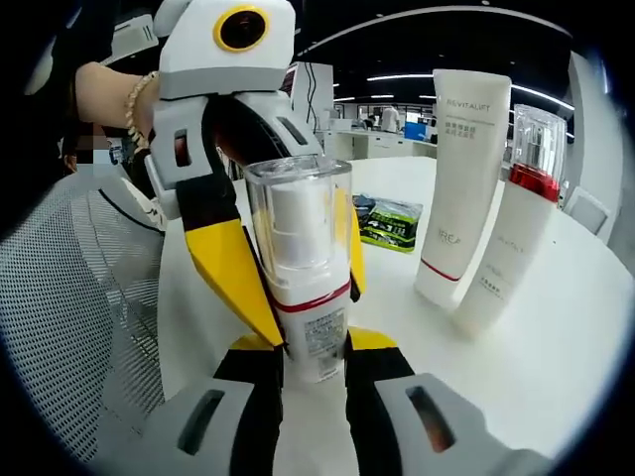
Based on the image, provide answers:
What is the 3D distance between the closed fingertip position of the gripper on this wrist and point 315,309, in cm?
6.4

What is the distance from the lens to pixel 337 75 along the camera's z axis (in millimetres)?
4352

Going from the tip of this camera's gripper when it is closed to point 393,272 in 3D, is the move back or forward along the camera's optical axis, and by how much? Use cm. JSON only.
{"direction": "forward", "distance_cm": 7.4}

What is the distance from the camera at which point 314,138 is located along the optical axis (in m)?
0.109

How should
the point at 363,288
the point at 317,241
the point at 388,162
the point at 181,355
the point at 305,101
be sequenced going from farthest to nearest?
1. the point at 305,101
2. the point at 388,162
3. the point at 181,355
4. the point at 363,288
5. the point at 317,241

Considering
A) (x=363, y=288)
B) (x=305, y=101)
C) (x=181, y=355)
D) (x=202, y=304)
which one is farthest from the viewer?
(x=305, y=101)

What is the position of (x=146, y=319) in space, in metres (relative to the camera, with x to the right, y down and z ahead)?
(-0.169, 0.082, 0.148)

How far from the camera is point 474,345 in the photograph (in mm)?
113

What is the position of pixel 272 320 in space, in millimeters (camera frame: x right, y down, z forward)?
(-15, 29, 69)

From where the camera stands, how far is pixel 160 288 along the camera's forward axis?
0.603 ft

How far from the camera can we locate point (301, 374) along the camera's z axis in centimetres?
8.9

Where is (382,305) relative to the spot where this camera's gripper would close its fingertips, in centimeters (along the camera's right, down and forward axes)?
(4.6, 0.1, 3.6)

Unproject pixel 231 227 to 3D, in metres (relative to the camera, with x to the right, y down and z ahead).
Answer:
(-0.029, -0.004, 0.069)

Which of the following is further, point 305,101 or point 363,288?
point 305,101

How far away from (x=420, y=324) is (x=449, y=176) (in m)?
0.115

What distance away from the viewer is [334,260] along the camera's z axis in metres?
0.068

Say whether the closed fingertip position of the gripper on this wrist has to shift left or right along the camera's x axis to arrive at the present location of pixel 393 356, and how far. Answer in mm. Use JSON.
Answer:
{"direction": "right", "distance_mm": 21}

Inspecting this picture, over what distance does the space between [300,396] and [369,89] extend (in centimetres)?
623.7

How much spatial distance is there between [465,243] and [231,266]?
5.81 inches

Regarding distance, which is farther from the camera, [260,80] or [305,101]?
[305,101]

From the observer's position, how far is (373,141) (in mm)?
2734

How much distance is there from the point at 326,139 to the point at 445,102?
382.2 centimetres

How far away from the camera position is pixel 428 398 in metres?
0.044

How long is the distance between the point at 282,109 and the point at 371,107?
6.070 meters

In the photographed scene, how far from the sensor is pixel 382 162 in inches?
29.17

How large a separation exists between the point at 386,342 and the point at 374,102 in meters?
6.285
